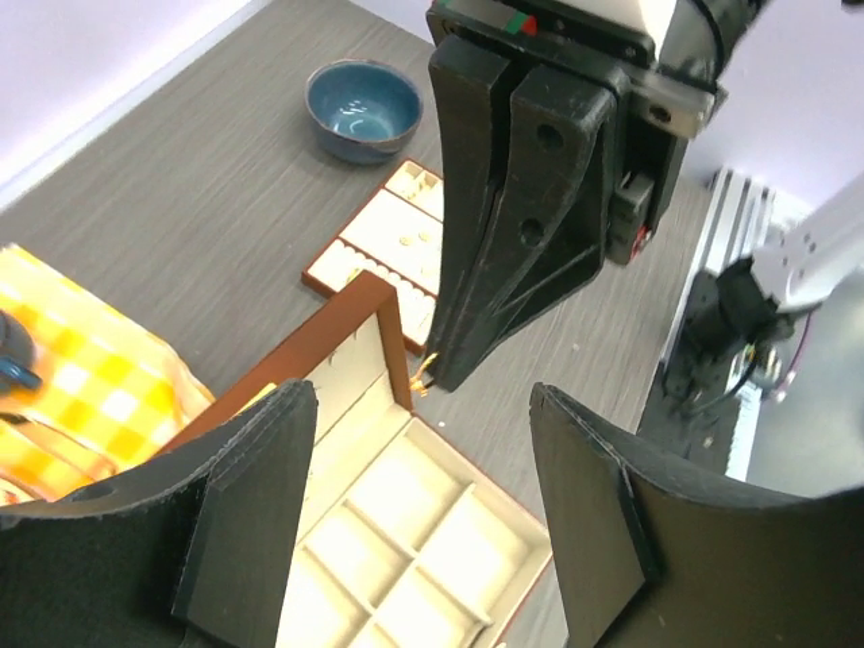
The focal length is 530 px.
Fingertips to the box at (419,554), what's the distance, in centimeters? Roughly is fine. Write numbers in words.
Thirty-six centimetres
